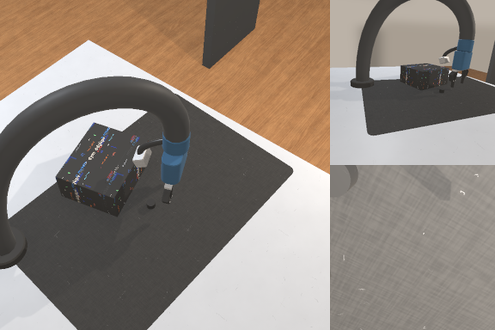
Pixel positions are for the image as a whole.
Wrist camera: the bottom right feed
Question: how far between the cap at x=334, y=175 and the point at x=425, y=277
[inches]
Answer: The real-world distance between the cap at x=334, y=175 and the point at x=425, y=277 is approximately 3.4 inches.

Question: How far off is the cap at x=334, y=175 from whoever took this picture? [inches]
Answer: Looking through the camera, the cap at x=334, y=175 is about 3.4 inches away.

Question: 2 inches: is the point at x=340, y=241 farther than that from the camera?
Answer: Yes

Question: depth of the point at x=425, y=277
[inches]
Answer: In camera coordinates, the point at x=425, y=277 has a depth of 5.4 inches.

